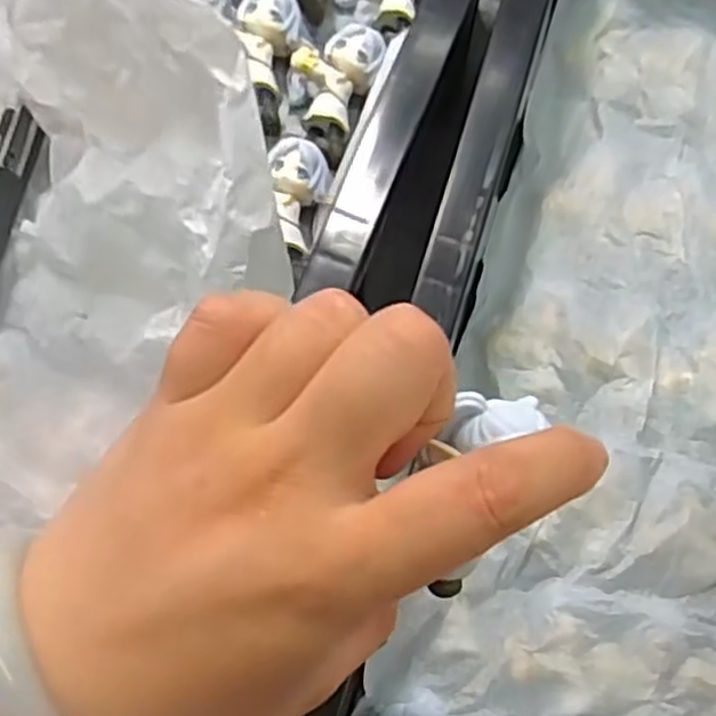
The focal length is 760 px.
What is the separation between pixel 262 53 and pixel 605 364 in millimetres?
197

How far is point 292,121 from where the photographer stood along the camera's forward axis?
387 mm

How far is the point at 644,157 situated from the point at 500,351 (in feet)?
0.368

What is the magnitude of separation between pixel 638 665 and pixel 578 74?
0.263m

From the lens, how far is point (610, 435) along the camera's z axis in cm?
29.8

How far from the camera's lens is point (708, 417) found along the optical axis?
303 millimetres

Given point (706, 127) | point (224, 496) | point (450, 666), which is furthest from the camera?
point (706, 127)

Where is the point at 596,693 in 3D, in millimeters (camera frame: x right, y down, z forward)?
(92, 128, 258)

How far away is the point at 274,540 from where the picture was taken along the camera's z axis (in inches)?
5.46

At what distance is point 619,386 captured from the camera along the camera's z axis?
30.9 cm

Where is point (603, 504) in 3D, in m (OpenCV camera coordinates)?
(0.099, 0.059, 0.286)

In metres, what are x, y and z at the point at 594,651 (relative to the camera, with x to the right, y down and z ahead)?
(0.092, 0.113, 0.266)

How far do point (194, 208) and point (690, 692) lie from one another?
248 mm

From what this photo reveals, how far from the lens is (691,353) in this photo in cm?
31.5

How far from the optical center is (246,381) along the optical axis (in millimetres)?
155

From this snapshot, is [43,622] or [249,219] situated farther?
[249,219]

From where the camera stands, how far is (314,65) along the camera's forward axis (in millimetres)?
369

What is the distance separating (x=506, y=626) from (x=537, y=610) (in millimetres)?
14

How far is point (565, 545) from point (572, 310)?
9.8cm

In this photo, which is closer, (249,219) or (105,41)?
(249,219)

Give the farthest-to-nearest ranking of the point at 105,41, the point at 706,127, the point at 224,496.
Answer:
the point at 706,127
the point at 105,41
the point at 224,496

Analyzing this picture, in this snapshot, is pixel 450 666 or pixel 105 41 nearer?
pixel 450 666

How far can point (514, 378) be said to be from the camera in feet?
1.024
